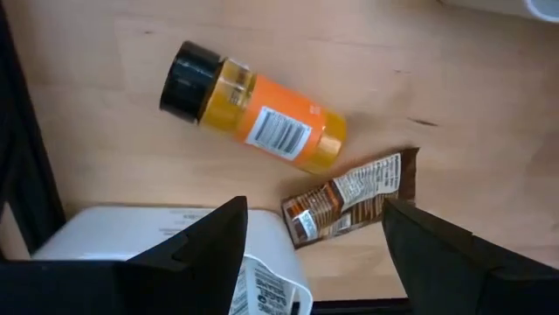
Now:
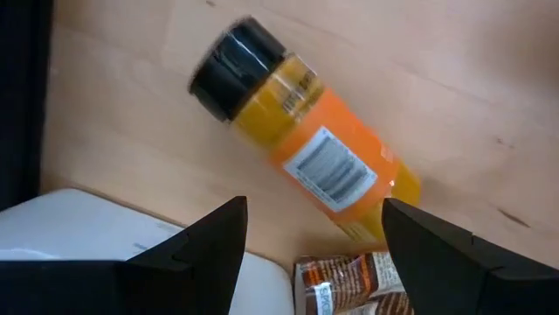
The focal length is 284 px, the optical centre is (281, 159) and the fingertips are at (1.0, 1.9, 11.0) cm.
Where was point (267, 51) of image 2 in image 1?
[207, 63]
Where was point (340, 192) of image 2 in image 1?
[289, 146]
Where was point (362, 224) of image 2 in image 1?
[314, 162]
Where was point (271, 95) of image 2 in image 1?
[221, 95]
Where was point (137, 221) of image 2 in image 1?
[151, 215]
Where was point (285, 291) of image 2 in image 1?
[281, 231]
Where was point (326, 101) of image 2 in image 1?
[261, 86]
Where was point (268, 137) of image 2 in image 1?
[229, 125]
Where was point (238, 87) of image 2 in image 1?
[196, 97]
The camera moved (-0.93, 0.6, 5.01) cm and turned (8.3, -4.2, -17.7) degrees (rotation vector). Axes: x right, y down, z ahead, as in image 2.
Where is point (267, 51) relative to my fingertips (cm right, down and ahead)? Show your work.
Same point in image 1: (207, 63)
Lens distortion: small
Without the rotation = (207, 63) rotated by (-8.3, 4.2, 17.7) degrees = (256, 94)
Shift in y = 94 − 51 = 43 px
Pixels from centre = 94 − 159 = -65 px
Depth = (focal length × move down − pixels from centre × move ahead) / shift = (284 × 0.6 − (-65) × 5.01) / 43 = (170.4 − (-325.65)) / 43 = 496.05 / 43 = 11.5 cm
Right of the camera = (x − centre x) × depth / focal length = (267 − 281) × 11.5 / 284 = -0.6 cm
Down from the camera = (y − centre y) × depth / focal length = (51 − 159) × 11.5 / 284 = -4.4 cm
From the fingertips = (right, down, depth) − fingertips = (-0.6, -4.4, 11.5) − (1.0, 1.9, 11.0) = (-1.6, -6.3, 0.5) cm
Between the fingers? no
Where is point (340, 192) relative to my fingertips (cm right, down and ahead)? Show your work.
Same point in image 1: (289, 146)
Lens distortion: small
Without the rotation = (289, 146) rotated by (-8.3, 4.2, 17.7) degrees = (307, 193)
Shift in x = 307 − 340 = -33 px
Pixels from centre = 307 − 281 = 26 px
Depth = (focal length × move right − pixels from centre × move ahead) / shift = (284 × (-0.93) − 26 × 5.01) / (-33) = (-264.12 − 130.26) / (-33) = -394.38 / (-33) = 12.0 cm
Right of the camera = (x − centre x) × depth / focal length = (340 − 281) × 12.0 / 284 = 2.5 cm
Down from the camera = (y − centre y) × depth / focal length = (192 − 159) × 12.0 / 284 = 1.4 cm
From the fingertips = (right, down, depth) − fingertips = (2.5, 1.4, 12.0) − (1.0, 1.9, 11.0) = (1.5, -0.5, 1.0) cm
Between the fingers? maybe
